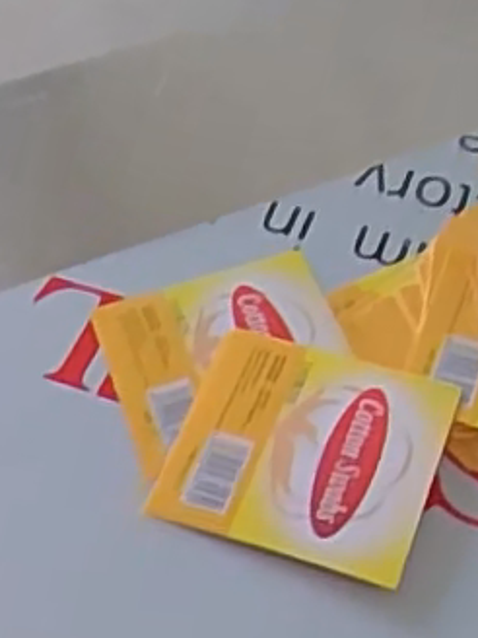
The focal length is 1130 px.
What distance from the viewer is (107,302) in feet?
0.714

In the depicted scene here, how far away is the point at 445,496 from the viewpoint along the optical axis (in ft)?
0.625

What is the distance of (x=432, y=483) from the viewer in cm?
19.0

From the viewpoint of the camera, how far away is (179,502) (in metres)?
0.189

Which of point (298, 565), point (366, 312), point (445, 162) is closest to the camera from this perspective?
point (298, 565)

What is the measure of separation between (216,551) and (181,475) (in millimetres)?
15

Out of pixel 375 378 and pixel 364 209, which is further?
pixel 364 209

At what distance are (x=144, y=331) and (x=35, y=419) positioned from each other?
26mm

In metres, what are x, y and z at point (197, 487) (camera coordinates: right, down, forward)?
(-0.007, 0.028, 0.190)

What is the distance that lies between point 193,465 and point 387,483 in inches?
1.30

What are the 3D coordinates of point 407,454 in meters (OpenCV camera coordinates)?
(0.029, 0.023, 0.192)

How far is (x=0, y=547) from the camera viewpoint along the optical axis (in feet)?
0.619

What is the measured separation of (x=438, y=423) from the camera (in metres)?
0.195

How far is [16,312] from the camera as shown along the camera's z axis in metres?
0.215

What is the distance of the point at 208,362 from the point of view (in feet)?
0.681

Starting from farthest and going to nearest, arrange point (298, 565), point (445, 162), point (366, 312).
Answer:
point (445, 162)
point (366, 312)
point (298, 565)

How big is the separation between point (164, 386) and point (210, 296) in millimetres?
22

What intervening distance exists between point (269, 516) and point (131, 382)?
0.038m

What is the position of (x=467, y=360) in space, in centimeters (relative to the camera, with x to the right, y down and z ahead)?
(4.1, 0.8, 20.2)

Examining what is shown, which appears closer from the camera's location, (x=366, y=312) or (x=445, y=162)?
(x=366, y=312)

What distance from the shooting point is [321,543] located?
7.15 inches
